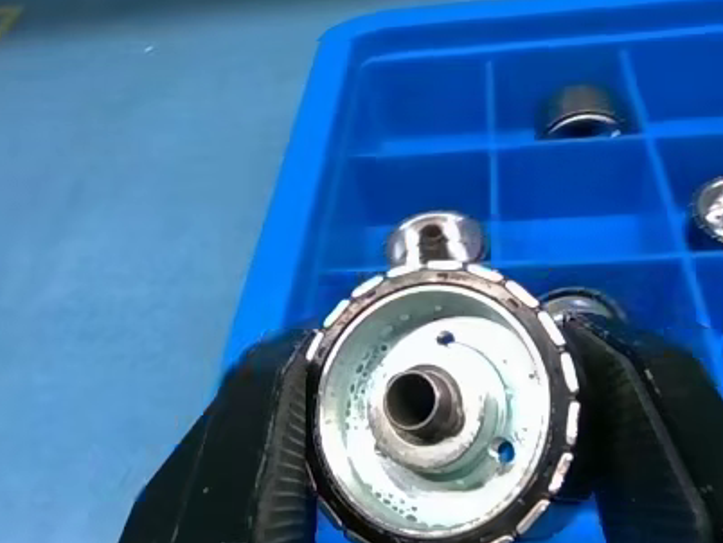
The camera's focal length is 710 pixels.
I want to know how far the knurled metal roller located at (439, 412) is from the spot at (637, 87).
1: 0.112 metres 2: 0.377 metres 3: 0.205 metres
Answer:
3
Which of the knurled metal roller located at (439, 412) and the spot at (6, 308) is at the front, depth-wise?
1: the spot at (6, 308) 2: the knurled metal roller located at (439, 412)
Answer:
2
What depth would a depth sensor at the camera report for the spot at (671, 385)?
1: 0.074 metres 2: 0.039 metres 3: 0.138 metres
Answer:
1
